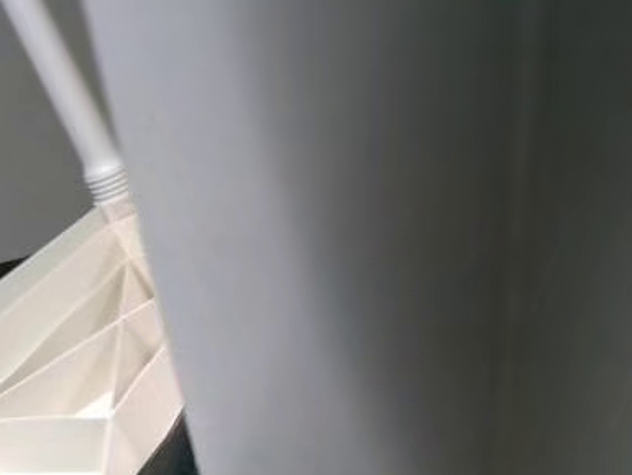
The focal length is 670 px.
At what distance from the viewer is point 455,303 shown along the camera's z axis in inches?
1.86

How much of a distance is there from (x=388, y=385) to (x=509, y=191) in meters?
0.018

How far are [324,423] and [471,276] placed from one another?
0.71 inches

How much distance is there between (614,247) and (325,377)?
0.078 feet

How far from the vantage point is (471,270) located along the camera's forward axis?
0.046 meters

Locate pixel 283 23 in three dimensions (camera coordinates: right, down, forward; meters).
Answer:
(-0.002, -0.014, 0.044)

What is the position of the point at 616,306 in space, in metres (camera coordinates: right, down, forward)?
(0.021, 0.005, 0.046)

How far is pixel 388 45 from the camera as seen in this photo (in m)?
0.043

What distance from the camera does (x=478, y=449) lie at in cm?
5.1

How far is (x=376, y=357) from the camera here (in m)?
0.050

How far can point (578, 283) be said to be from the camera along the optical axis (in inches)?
1.79

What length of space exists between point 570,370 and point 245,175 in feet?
0.092

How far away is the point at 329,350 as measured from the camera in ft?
0.170

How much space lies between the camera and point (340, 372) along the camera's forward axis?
52 mm

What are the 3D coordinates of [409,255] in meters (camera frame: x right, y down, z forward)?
(0.007, 0.001, 0.047)

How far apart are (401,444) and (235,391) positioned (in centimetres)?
1.5

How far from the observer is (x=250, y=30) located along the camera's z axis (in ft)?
0.150
